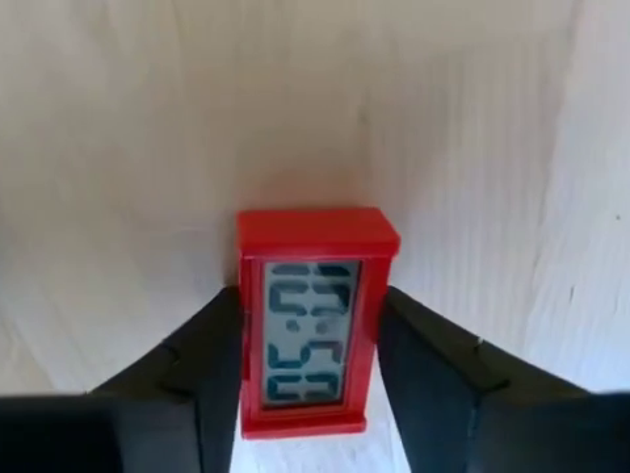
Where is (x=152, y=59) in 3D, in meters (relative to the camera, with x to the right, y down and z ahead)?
(-0.032, -0.035, 0.081)

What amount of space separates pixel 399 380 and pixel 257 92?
0.07m

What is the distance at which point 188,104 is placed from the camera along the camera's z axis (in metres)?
0.09

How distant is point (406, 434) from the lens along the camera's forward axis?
8.9 centimetres

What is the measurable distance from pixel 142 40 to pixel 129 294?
60 millimetres

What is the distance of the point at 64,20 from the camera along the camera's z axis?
0.07 m

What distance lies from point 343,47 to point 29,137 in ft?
0.22

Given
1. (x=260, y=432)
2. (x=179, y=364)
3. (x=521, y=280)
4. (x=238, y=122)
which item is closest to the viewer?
(x=179, y=364)

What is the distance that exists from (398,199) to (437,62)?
0.03 m

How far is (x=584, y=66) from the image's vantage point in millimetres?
105

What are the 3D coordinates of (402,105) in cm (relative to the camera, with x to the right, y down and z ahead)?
(1.9, -2.9, 9.8)

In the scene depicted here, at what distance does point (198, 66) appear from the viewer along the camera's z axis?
0.08 m

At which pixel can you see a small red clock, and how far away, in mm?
[314, 319], 103 mm

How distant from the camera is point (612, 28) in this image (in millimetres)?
102

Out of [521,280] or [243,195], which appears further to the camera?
[521,280]

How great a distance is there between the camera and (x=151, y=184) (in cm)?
9.2

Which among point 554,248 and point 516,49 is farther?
point 554,248

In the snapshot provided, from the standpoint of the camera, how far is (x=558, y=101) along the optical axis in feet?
0.35
